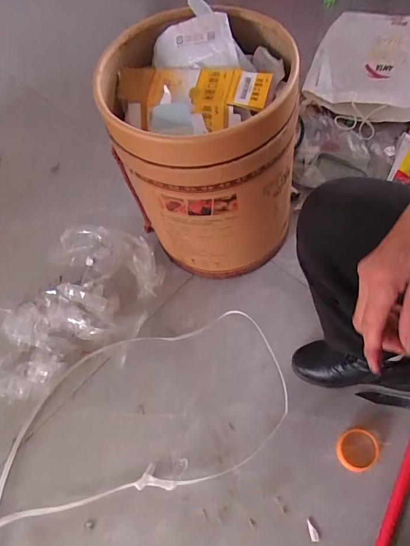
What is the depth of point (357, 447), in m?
0.717
